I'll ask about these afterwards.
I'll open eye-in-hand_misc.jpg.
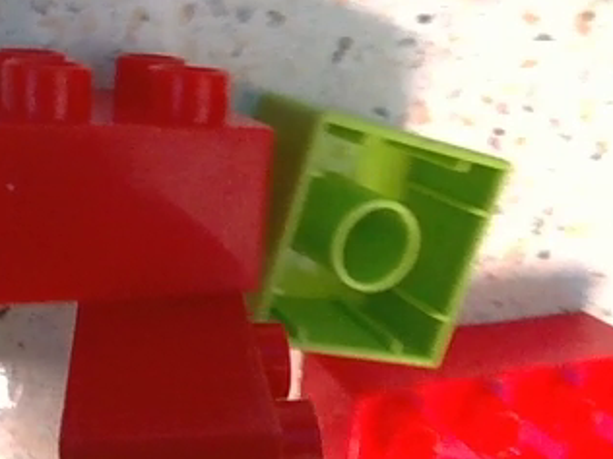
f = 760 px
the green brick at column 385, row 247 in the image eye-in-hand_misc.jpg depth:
110 millimetres.
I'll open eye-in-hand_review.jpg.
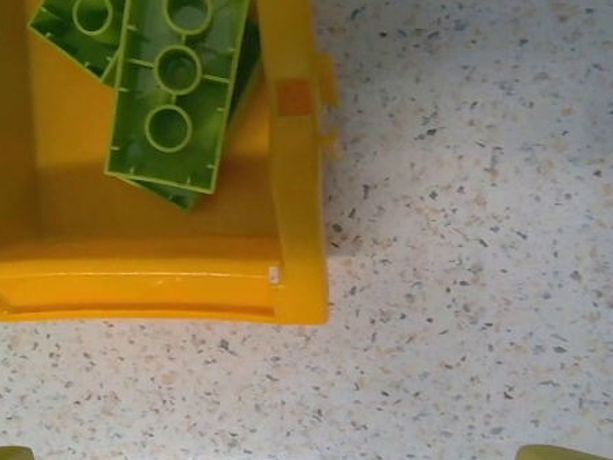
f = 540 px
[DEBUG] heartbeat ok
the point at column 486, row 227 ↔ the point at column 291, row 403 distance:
91 millimetres.
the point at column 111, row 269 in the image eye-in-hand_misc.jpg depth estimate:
79 millimetres.
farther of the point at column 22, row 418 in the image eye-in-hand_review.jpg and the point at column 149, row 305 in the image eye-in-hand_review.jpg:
The point at column 22, row 418 in the image eye-in-hand_review.jpg.
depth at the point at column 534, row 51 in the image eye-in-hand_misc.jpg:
136 millimetres.
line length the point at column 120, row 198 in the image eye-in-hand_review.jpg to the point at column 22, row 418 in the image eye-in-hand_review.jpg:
102 millimetres.
